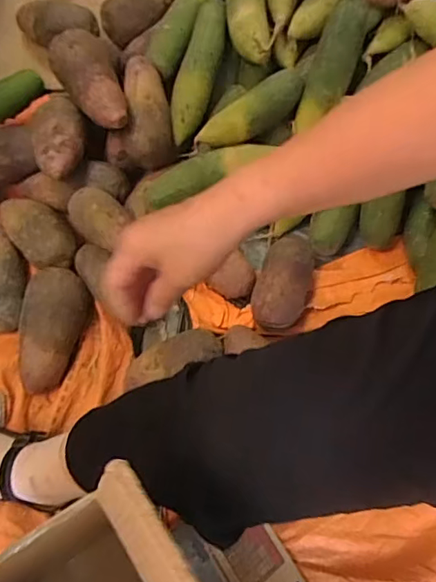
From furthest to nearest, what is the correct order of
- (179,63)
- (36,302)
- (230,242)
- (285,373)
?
(179,63) → (36,302) → (230,242) → (285,373)

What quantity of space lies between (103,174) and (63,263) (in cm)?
13.7

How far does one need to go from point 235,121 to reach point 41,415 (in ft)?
1.568

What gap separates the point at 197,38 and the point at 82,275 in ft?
1.229

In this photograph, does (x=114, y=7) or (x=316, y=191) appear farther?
(x=114, y=7)

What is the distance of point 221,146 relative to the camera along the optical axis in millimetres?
742

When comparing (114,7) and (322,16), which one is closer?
(322,16)

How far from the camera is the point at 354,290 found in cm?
73.0

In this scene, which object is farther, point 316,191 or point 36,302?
point 36,302

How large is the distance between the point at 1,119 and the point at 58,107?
17.5 centimetres

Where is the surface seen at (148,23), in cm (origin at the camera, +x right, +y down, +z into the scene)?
(-11.1, -43.2, 87.5)

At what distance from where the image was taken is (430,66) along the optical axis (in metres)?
0.303

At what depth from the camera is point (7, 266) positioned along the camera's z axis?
28.51 inches

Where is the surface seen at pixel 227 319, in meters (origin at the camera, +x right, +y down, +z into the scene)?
(0.014, 0.041, 0.716)

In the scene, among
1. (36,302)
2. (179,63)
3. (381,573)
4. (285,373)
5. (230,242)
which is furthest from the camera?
(179,63)

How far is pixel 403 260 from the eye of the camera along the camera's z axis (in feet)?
2.414

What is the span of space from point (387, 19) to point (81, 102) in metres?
0.443

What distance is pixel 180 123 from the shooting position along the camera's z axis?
75.5 cm

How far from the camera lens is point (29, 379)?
0.672m

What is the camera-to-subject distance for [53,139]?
0.689 metres

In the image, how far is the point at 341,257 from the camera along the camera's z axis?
2.451 feet

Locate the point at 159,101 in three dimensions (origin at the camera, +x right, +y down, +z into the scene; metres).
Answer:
(-0.081, -0.266, 0.752)
